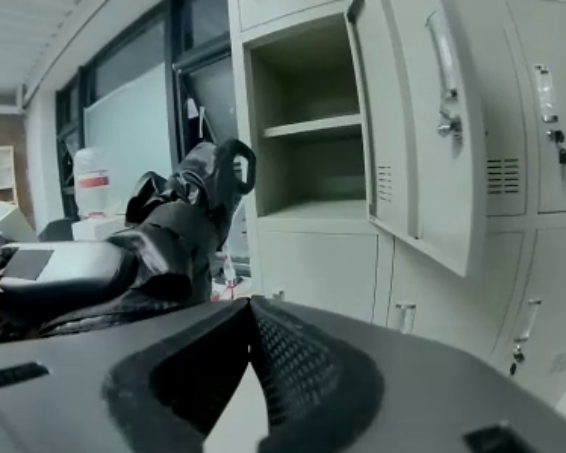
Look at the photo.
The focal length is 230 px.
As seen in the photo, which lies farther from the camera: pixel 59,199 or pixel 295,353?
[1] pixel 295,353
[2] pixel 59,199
2
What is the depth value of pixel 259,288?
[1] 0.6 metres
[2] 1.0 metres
1
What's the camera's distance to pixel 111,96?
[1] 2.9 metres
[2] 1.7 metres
2
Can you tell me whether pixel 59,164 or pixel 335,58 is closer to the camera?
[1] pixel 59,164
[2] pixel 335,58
2
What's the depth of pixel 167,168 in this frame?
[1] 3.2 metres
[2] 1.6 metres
2
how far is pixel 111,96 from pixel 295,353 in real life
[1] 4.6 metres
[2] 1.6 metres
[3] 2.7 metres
3
